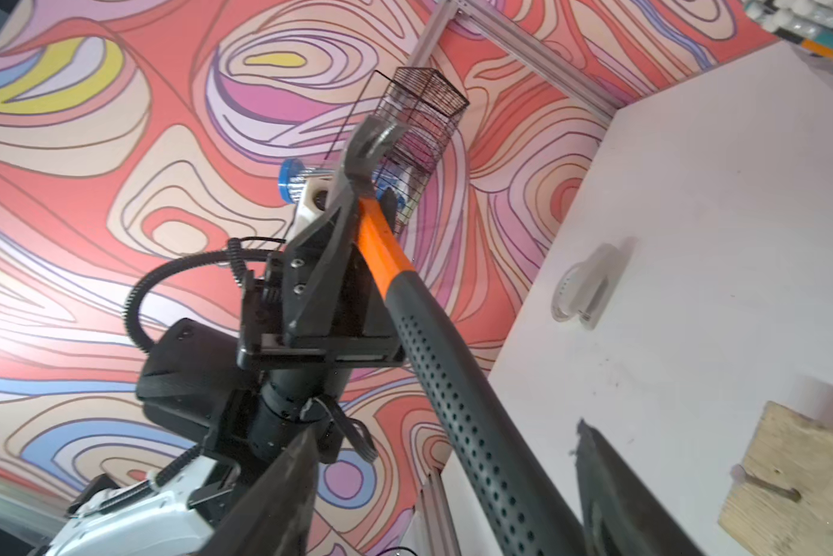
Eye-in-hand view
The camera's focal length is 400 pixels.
claw tip to the nail at x=738, y=471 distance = 25.6 cm
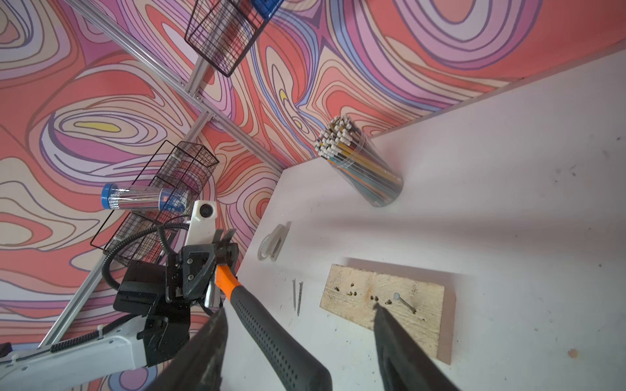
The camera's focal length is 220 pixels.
claw tip to the wooden block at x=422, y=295 distance = 26.5 cm
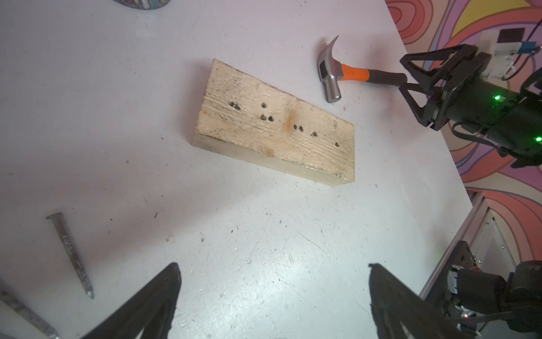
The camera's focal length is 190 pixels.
claw tip to the hammer distance = 30.6 cm
